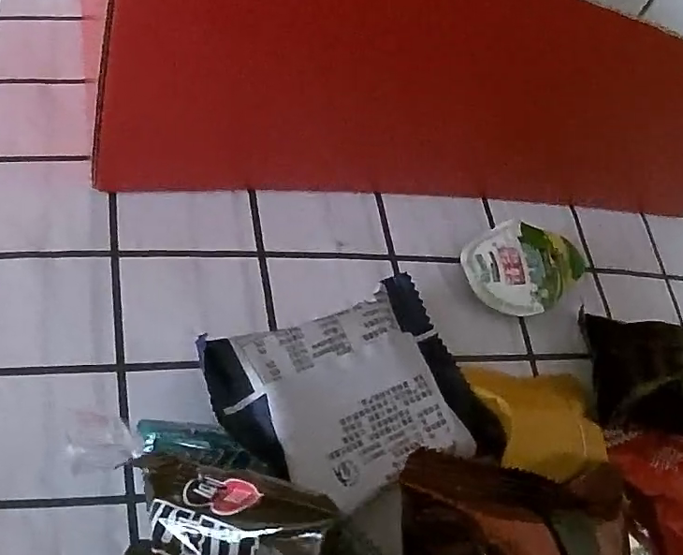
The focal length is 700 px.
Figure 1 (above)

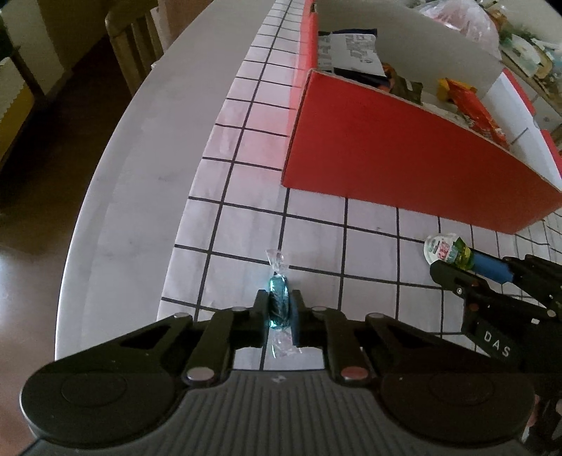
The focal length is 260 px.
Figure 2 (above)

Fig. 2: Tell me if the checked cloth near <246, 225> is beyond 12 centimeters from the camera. Yes
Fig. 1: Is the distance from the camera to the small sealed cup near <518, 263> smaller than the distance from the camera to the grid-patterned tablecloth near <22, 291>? No
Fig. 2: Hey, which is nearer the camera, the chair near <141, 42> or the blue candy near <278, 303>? blue candy
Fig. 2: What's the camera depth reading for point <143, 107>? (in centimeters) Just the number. 22.1
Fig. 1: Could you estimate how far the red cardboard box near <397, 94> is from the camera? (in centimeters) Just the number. 20.3
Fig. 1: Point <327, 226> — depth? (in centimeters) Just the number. 24.1
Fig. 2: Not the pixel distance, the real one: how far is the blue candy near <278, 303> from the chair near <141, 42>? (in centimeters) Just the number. 68.7
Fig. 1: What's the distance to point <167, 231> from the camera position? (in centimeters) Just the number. 21.9
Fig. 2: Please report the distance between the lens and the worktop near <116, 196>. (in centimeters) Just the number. 18.4
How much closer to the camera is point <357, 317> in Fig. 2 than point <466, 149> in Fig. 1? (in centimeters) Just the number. 6.5
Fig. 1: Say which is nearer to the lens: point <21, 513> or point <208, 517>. point <208, 517>
